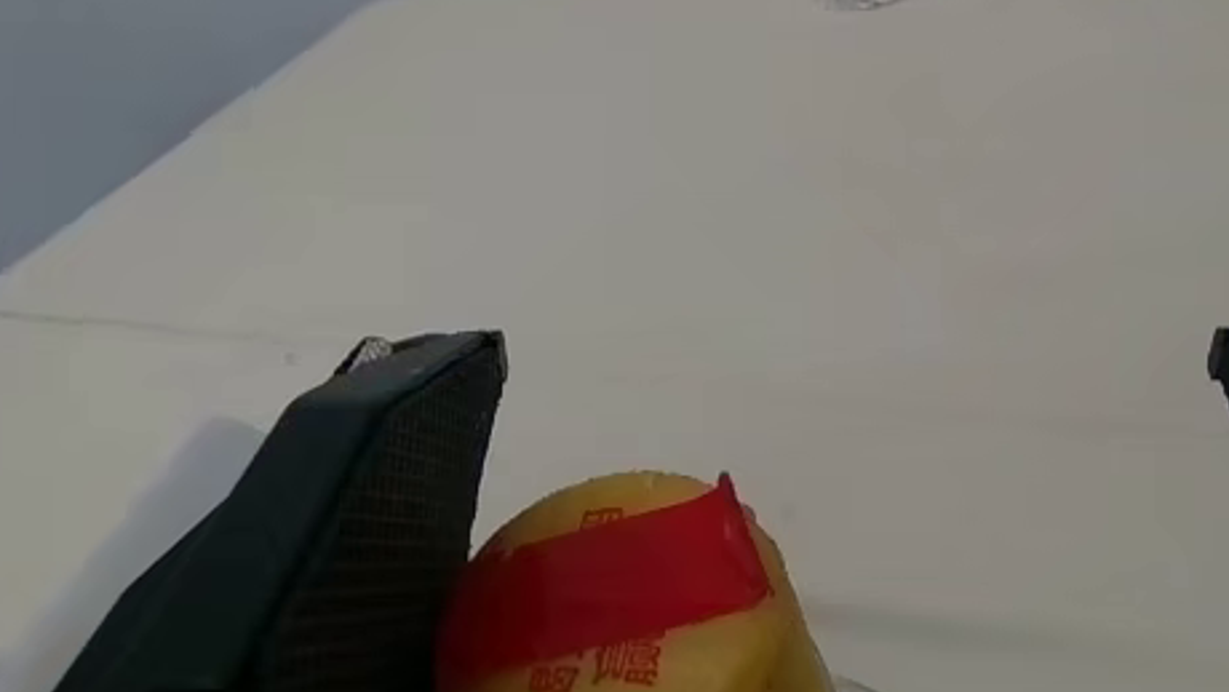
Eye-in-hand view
What's the range from the camera to the red label strip? A rough figure will do. Reply in plain English. In this image, the depth of the red label strip is roughly 0.08 m.
